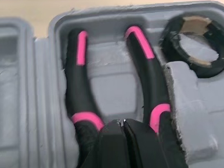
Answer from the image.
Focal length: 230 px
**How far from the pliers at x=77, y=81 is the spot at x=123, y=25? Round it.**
2 inches

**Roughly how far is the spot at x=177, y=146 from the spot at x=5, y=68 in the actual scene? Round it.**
4 inches

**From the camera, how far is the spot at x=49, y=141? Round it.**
4 inches

